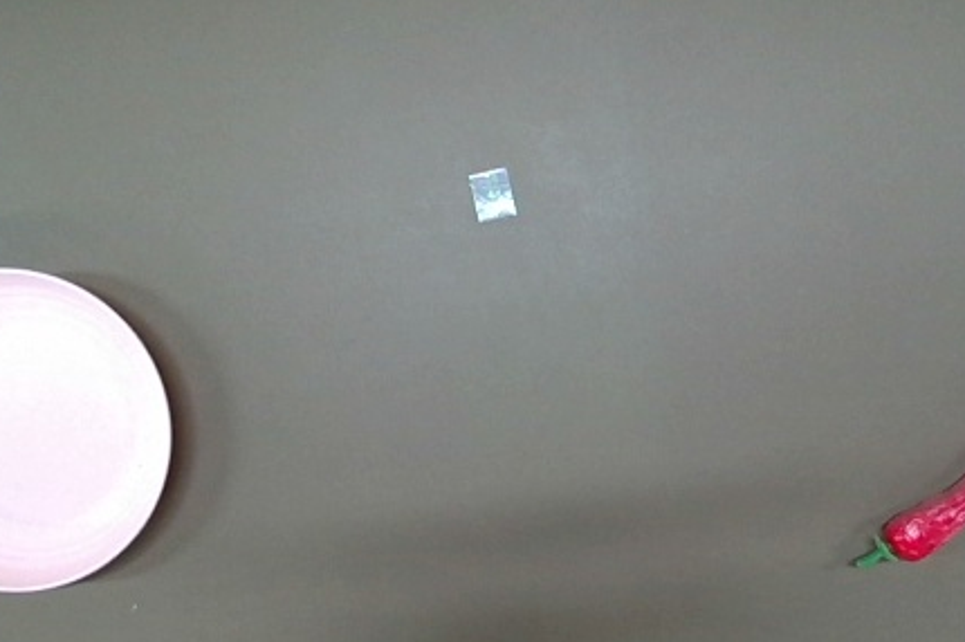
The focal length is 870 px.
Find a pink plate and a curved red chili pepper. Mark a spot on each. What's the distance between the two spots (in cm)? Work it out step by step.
Pink plate: pixel (5, 418), depth ≈ 54.7 cm
Curved red chili pepper: pixel (923, 530), depth ≈ 53.0 cm
Difference in the image plane ≈ 57.8 cm
Depth difference = 54.7 - 53.0 = 1.7 cm
Distance = √(difference in the image plane² + depth difference²) = √(57.8² + 1.7²) = 57.8 cm
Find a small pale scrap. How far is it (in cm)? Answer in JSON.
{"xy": [492, 196], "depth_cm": 53.9}
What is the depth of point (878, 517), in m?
0.552
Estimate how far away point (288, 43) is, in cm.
53.3
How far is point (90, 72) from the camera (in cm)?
53.6
